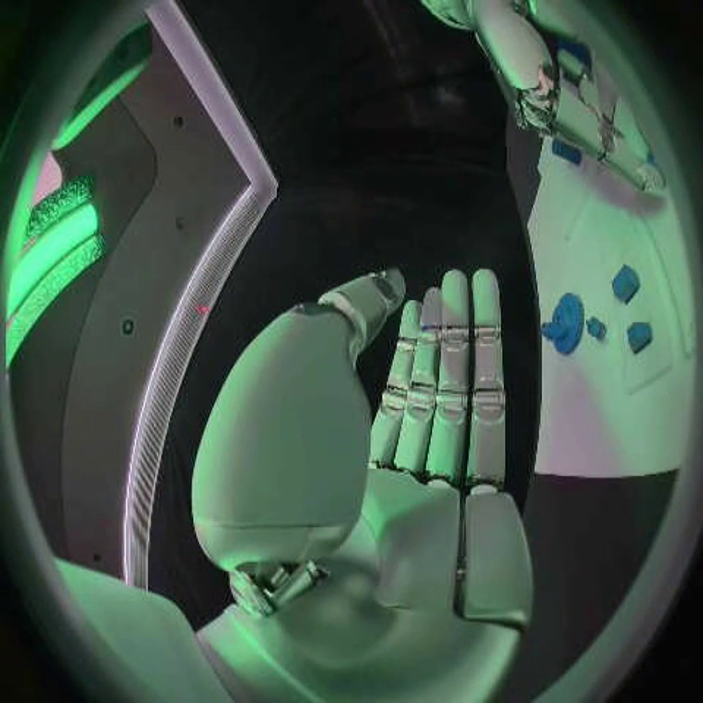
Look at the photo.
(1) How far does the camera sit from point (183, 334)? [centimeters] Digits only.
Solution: 115.8
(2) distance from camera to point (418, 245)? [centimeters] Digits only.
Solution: 72.6
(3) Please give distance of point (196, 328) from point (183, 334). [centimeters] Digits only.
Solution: 11.3
